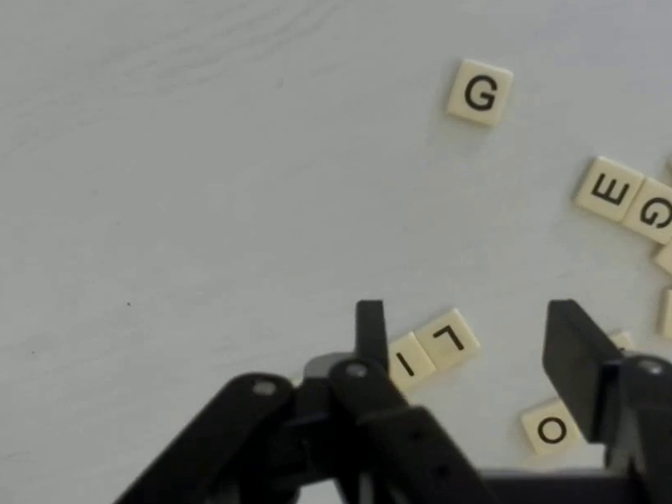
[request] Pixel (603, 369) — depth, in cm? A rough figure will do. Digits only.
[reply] 13
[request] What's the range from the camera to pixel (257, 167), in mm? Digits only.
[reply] 221
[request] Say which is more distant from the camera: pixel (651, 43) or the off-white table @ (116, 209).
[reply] off-white table @ (116, 209)
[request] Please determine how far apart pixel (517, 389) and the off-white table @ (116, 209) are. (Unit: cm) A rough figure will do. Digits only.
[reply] 17
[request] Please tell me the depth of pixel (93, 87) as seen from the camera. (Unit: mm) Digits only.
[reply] 220
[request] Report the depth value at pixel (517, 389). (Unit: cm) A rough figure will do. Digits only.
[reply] 23
